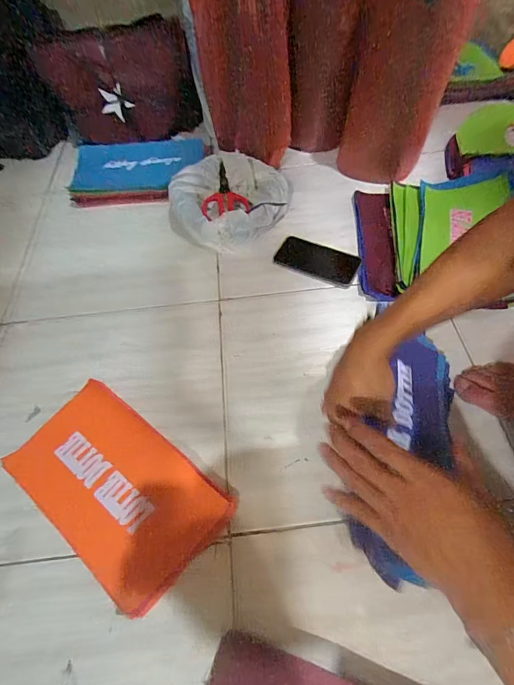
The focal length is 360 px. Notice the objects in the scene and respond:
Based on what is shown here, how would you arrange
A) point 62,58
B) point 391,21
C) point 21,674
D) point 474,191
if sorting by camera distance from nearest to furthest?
point 21,674 < point 391,21 < point 474,191 < point 62,58

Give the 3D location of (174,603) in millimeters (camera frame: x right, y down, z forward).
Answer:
(-96, 305, 403)

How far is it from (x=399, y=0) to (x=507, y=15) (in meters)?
0.685

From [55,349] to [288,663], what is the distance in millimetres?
577

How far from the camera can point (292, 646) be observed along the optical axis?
372mm

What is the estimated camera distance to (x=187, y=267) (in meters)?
0.715

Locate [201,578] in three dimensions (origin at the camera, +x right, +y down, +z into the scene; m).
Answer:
(-0.066, 0.284, 0.415)

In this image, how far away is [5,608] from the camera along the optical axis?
0.419 metres

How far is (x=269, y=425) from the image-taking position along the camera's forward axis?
20.50 inches

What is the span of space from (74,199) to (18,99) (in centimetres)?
32.2

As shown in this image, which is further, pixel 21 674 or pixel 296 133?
pixel 296 133

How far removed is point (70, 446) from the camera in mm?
511

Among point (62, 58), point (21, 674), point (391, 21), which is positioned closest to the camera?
point (21, 674)

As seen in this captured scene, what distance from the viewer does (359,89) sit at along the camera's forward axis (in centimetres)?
79.9

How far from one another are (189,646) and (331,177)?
90.6 cm

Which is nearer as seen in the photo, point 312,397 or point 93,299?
point 312,397

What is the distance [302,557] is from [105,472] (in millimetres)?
285

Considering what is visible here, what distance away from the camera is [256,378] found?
0.569 m

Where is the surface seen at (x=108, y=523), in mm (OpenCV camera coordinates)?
(-188, 229, 447)

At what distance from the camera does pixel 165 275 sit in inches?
27.81

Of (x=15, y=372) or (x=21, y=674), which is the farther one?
(x=15, y=372)

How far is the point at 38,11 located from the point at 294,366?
34.16 inches

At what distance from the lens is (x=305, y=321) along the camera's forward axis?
0.629 m
